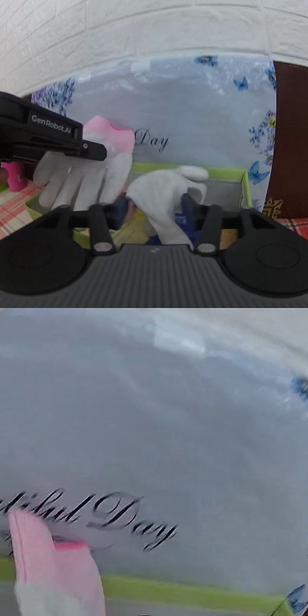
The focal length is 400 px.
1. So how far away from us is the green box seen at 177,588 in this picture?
26.5 centimeters
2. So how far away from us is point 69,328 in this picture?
19.2 centimeters
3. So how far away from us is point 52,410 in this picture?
20.5 centimeters
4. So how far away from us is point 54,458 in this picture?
21.5 centimeters
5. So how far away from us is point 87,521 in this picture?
23.5 centimeters
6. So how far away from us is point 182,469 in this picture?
23.8 centimeters
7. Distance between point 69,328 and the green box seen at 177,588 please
17.9 centimeters
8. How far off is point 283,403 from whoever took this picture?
23.9 centimeters
